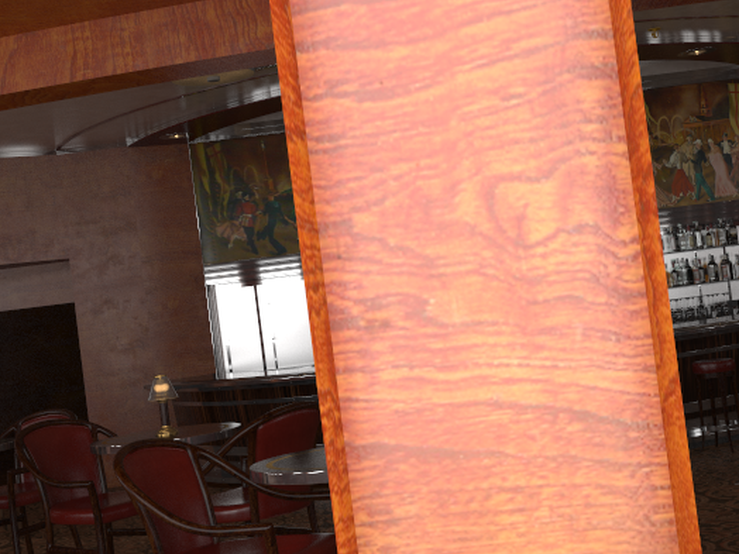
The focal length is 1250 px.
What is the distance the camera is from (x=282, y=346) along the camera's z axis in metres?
13.7

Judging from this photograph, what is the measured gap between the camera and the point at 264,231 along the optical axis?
13.5 meters

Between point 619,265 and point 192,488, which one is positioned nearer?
point 619,265

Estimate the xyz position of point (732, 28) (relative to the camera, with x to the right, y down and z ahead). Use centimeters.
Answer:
(322, -220, 1120)

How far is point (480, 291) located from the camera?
165 centimetres

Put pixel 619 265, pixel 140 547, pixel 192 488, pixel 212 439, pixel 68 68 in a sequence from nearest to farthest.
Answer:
pixel 619 265 → pixel 192 488 → pixel 68 68 → pixel 212 439 → pixel 140 547

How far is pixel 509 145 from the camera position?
65.1 inches

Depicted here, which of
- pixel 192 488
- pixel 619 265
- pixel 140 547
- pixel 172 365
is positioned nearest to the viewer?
pixel 619 265

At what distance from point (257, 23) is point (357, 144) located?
2648 millimetres

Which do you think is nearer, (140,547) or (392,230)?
(392,230)

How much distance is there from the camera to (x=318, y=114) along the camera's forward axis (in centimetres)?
168

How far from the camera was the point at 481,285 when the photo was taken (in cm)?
165

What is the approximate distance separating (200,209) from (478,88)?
12035 millimetres

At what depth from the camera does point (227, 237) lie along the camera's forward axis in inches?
532

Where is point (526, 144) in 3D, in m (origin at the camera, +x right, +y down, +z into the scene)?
(0.21, -0.17, 1.65)

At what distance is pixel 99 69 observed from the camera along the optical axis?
430 cm

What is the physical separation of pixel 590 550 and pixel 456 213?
0.48 metres

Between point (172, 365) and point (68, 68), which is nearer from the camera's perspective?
point (68, 68)

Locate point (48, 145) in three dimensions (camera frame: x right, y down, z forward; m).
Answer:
(-3.31, -1.35, 12.83)

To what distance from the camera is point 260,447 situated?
4.77 meters

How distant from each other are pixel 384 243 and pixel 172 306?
11.8 m

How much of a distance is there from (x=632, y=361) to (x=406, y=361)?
294mm

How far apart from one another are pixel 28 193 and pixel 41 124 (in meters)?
1.61
